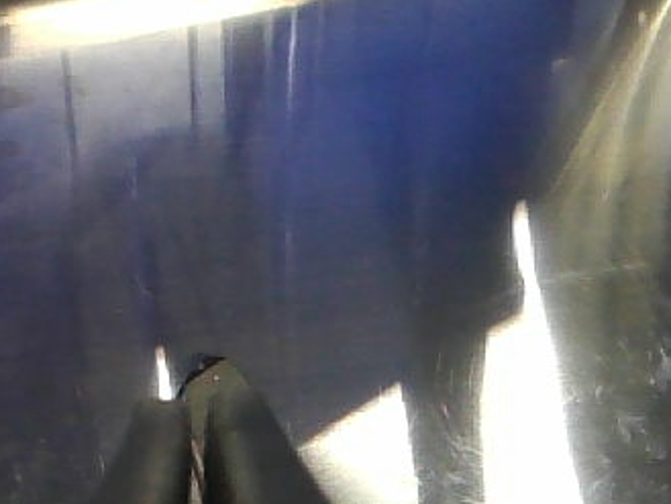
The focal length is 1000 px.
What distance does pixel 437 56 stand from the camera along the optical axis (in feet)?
1.97

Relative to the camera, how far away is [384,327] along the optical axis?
1.466 ft

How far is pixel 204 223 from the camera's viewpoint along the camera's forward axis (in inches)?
18.26

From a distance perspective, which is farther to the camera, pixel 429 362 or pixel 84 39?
pixel 84 39

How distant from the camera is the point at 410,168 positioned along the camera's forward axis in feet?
1.72

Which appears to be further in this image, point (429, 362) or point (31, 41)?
point (31, 41)

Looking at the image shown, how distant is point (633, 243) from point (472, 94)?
12.3cm

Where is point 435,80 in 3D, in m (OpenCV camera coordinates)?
(0.056, -0.098, 0.584)

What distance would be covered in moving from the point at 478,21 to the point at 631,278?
0.680 feet

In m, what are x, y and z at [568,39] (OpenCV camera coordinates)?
(0.141, -0.131, 0.643)

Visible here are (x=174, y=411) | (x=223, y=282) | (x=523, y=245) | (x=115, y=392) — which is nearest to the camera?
(x=174, y=411)

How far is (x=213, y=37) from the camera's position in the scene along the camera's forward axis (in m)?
0.56

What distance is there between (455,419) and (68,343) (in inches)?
6.29

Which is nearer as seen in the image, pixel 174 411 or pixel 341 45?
pixel 174 411

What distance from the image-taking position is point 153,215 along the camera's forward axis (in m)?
0.46

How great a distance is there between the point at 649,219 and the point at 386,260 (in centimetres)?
15.0

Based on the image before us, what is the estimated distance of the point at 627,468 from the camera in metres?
0.43

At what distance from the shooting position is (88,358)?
0.40 meters

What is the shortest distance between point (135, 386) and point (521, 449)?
0.509 ft

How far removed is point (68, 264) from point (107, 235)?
25mm

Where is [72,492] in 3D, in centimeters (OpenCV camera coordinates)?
(-9.4, 8.7, 35.9)

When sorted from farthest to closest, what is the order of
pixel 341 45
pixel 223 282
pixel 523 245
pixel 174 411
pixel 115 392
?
pixel 341 45, pixel 523 245, pixel 223 282, pixel 115 392, pixel 174 411

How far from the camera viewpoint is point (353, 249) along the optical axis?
1.555 feet
